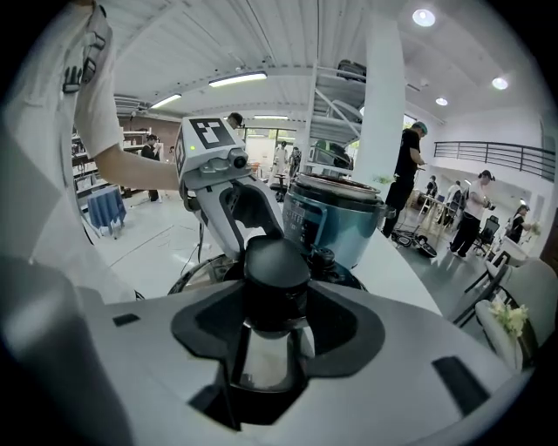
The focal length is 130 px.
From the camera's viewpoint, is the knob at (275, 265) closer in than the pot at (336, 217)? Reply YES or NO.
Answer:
YES.
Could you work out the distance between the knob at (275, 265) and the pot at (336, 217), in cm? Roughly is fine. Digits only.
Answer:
17
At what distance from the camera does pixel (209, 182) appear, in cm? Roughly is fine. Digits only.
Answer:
15
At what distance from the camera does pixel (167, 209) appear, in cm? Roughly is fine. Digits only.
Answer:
220
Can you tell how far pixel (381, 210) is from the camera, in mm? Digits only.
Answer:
215
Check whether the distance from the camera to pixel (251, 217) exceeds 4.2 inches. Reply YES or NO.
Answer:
YES.
